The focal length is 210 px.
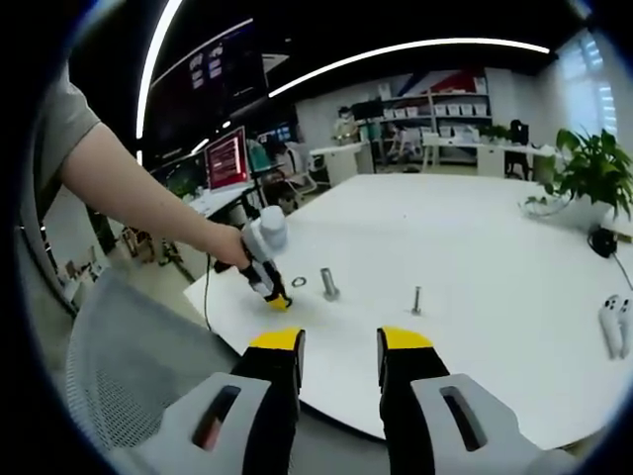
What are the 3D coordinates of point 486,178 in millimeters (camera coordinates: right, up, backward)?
(810, 310, -860)

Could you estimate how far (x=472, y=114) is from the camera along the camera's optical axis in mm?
3367

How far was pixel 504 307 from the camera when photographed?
0.264 meters

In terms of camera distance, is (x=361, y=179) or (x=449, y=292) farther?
(x=361, y=179)

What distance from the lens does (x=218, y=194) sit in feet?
2.863

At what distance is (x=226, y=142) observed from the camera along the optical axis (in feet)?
2.499

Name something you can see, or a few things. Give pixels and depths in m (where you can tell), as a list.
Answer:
- stud [328,285]: 0.394 m
- plant [584,168]
- slim bolt [416,301]: 0.309 m

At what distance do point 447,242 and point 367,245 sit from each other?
214 millimetres

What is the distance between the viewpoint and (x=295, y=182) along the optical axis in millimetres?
2725

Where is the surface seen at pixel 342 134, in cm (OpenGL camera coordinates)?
(23.5, 243.0, -452.3)

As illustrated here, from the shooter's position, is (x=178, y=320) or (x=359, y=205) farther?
(x=359, y=205)

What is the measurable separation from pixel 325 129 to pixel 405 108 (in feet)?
7.632

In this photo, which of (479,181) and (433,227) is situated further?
(479,181)

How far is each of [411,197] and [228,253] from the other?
0.723 meters

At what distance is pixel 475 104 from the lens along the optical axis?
10.497 ft

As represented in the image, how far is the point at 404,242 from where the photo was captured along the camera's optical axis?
528mm

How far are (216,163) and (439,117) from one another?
5036 mm

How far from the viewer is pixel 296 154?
8.631 feet
